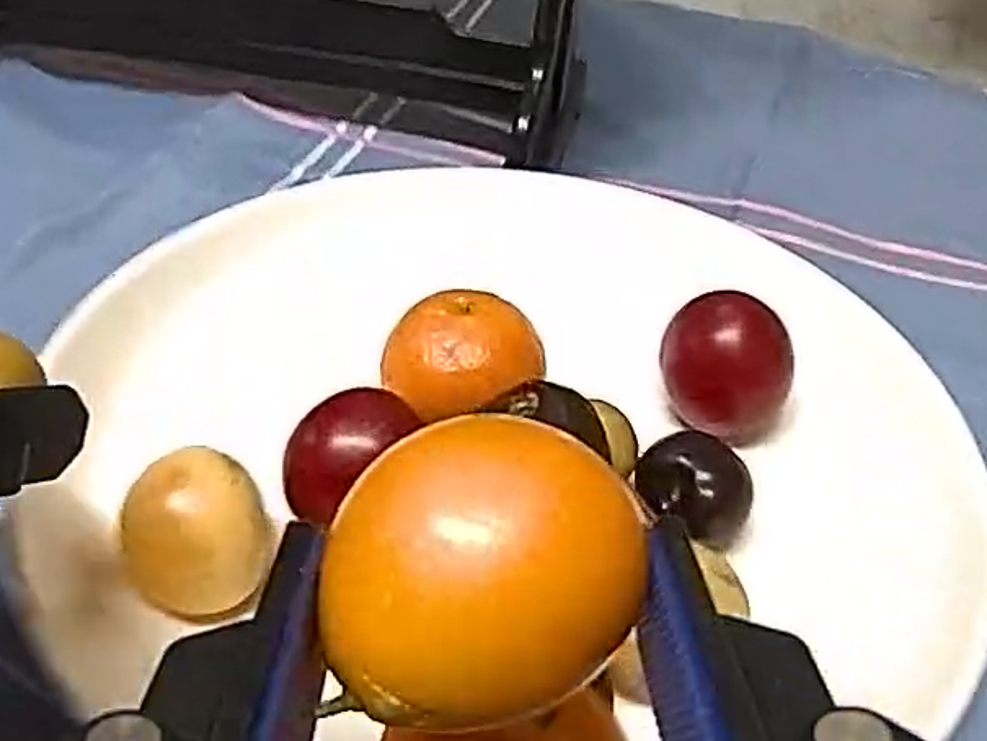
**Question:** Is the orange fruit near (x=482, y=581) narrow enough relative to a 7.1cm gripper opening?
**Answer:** yes

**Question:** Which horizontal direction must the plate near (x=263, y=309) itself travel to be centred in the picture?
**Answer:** right

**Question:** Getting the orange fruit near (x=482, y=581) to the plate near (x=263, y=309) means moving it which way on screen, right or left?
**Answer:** left

